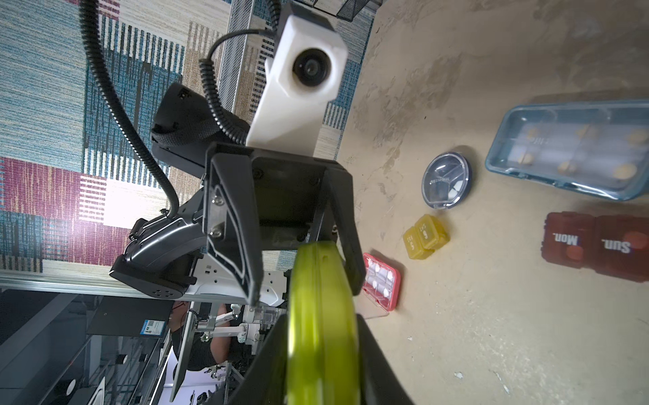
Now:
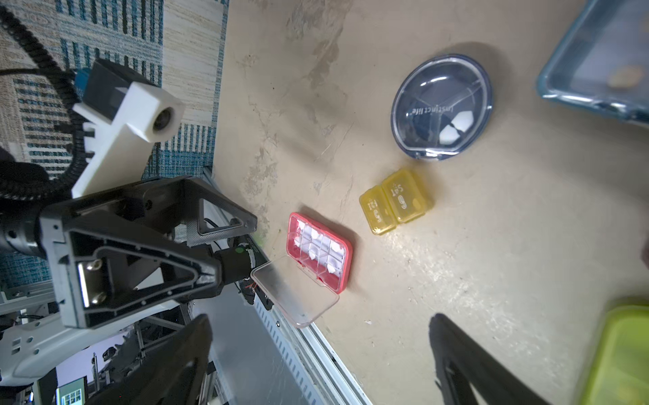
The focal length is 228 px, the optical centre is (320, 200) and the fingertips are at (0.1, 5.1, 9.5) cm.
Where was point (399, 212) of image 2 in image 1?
[423, 241]
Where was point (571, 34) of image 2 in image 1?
[497, 140]
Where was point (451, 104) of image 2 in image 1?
[453, 177]
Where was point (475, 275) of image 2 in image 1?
[475, 287]
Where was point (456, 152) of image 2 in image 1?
[455, 203]
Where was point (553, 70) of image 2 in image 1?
[491, 156]
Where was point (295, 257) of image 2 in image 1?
[364, 287]
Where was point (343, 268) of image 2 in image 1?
[392, 291]
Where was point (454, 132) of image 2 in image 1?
[455, 192]
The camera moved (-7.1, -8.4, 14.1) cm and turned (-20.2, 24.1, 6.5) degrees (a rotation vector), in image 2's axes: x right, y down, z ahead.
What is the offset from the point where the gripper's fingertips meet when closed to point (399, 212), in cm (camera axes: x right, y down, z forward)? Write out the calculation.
Same point in image 1: (423, 241)
Lens distortion: small
With the camera's turn undone = (423, 241) rotated by (20.2, -24.1, -6.5) degrees = (320, 153)
Parallax in x = 320 - 399 = -79 px
Pixels from centre = 320 - 320 = 0 px
Depth = (focal length * move right - pixels from centre * move ahead) / parallax = (228 * (-7.1) - 0 * 14.1) / (-79) = (-1618.8 - 0) / (-79) = -1618.8 / (-79) = 20.5 cm
Right of the camera = (x - centre x) * depth / focal length = (399 - 320) * 20.5 / 228 = 7.1 cm
Down from the camera = (y - centre y) * depth / focal length = (212 - 200) * 20.5 / 228 = 1.1 cm
Offset = (right, down, depth) - fingertips = (7.1, 1.1, 20.5) - (0.1, 5.1, 9.5) = (7.0, -4.0, 11.0) cm
Between the fingers? no
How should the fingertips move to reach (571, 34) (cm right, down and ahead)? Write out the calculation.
Same point in image 1: (497, 140)
Lens distortion: small
With the camera's turn undone = (497, 140) rotated by (20.2, -24.1, -6.5) degrees = (380, 49)
Parallax in x = 380 - 571 = -191 px
Pixels from centre = 380 - 320 = 60 px
Depth = (focal length * move right - pixels from centre * move ahead) / parallax = (228 * (-7.1) - 60 * 14.1) / (-191) = (-1618.8 - 846) / (-191) = -2464.8 / (-191) = 12.9 cm
Right of the camera ~ 14.2 cm
Down from the camera ~ -8.8 cm
Offset = (right, down, depth) - fingertips = (14.2, -8.8, 12.9) - (0.1, 5.1, 9.5) = (14.1, -13.9, 3.4) cm
Between the fingers? no
